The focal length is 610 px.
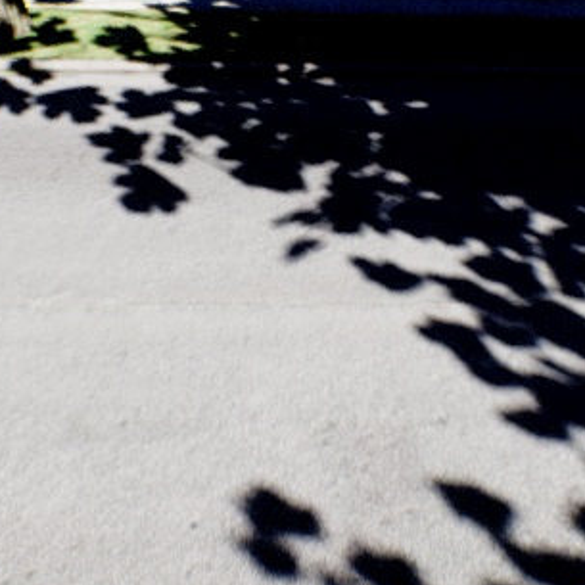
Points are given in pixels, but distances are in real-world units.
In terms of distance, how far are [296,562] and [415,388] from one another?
60.4 inches

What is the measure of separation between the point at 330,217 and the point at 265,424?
241cm

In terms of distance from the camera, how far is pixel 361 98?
8018mm

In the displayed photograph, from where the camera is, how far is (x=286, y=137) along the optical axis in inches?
286

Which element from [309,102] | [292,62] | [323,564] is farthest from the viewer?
[292,62]

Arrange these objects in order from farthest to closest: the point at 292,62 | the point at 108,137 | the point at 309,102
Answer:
the point at 292,62 > the point at 309,102 > the point at 108,137

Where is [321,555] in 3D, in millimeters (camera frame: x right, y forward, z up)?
(165, 4090, -1524)

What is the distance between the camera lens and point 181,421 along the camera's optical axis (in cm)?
462

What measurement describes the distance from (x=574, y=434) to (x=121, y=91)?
6482 millimetres

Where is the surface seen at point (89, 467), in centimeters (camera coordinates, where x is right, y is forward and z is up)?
(-136, 436, -111)

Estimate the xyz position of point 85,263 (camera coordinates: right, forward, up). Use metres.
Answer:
(-1.90, 5.62, 0.30)

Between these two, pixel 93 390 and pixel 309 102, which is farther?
pixel 309 102

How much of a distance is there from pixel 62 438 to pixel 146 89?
16.7ft

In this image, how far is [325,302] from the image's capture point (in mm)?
5454

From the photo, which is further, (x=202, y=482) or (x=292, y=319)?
(x=292, y=319)

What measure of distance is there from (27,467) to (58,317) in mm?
1281

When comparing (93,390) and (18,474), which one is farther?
(93,390)

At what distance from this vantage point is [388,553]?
412cm

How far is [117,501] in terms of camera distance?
13.9ft

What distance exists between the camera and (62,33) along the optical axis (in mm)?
8758

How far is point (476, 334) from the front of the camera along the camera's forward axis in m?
5.30

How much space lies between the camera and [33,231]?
5878mm

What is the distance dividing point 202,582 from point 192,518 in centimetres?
36
